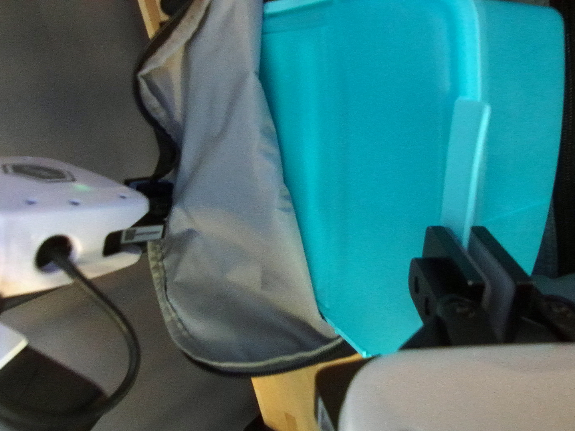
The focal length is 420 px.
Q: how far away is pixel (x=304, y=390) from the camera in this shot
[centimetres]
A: about 61.6 cm
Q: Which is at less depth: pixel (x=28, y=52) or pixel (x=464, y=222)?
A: pixel (x=464, y=222)
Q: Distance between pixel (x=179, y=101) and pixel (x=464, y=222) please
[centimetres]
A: about 21.4 cm
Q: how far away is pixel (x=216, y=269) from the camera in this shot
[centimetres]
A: about 29.9 cm
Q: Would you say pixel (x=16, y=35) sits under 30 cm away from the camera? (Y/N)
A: N
